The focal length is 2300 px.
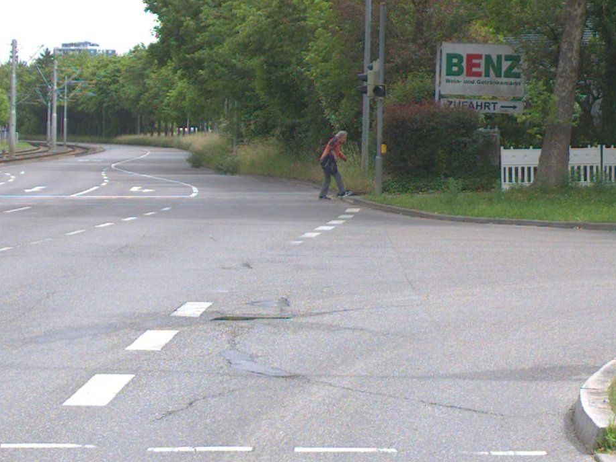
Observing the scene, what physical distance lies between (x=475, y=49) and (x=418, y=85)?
170 cm

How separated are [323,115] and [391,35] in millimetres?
16553

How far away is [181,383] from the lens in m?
13.9

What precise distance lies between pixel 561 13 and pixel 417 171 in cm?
563

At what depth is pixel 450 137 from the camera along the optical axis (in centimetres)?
5345

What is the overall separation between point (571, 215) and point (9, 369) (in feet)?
84.4

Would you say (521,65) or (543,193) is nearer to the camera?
(543,193)

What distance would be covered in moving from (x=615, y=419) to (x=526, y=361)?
399 centimetres

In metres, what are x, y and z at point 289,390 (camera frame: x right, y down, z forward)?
(-0.11, 0.94, 13.76)

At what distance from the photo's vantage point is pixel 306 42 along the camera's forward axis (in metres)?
69.8

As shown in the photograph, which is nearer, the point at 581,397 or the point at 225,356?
the point at 581,397

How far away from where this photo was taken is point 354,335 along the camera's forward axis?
17231 millimetres

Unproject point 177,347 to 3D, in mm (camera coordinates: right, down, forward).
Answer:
(-903, 802, 16020)

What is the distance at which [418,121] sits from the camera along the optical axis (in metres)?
53.3

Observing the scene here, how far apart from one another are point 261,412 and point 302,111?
66934mm

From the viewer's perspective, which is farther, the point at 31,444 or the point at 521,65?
the point at 521,65

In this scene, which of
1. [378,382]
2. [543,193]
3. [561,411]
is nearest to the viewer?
[561,411]

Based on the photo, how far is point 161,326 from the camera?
17719 millimetres

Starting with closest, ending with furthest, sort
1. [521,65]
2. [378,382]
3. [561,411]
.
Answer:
[561,411] < [378,382] < [521,65]

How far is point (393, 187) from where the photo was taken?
48.9 m

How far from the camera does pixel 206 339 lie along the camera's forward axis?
16.7 m

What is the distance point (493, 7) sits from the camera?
52.3 meters

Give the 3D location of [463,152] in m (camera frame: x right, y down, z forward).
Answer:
(3.64, -1.82, 53.69)
